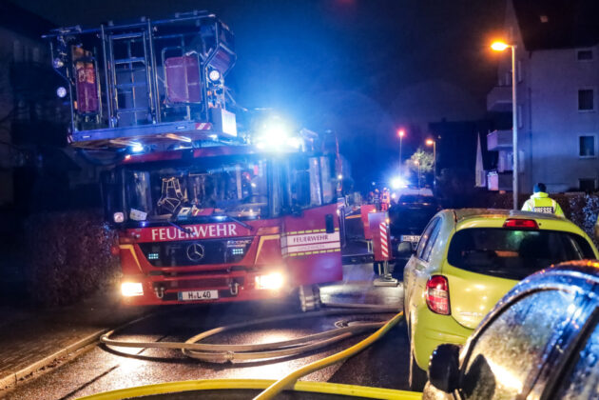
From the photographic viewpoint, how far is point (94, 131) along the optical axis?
8102mm

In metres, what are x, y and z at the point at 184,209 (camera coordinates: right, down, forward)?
(-1.74, 0.14, 8.73)

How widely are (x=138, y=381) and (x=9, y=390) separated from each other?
4.57 ft

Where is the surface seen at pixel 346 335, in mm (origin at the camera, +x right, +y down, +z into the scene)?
(597, 1718, 7301)

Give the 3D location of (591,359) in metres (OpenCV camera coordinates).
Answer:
(0.84, 0.46, 1.65)

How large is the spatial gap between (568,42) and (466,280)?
3354 cm

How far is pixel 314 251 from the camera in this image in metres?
9.31

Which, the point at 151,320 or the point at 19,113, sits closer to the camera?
the point at 151,320

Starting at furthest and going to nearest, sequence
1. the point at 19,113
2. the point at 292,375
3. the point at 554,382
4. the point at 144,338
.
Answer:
1. the point at 19,113
2. the point at 144,338
3. the point at 292,375
4. the point at 554,382

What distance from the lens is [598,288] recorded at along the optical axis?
1.78 m

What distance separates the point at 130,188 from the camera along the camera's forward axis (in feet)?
28.7

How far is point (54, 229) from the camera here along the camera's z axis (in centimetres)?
1057

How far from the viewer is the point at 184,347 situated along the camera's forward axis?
6957 millimetres

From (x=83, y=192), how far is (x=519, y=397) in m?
25.2

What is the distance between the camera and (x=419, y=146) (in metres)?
73.8

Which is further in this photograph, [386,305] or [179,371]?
[386,305]

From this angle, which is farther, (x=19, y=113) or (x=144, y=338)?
(x=19, y=113)

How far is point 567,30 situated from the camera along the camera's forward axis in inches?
1329

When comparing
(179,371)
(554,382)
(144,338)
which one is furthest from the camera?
(144,338)

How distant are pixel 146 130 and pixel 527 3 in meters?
35.7

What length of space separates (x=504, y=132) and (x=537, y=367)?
39.4 metres

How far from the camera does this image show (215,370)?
652 centimetres

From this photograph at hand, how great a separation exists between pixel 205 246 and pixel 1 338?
315 centimetres
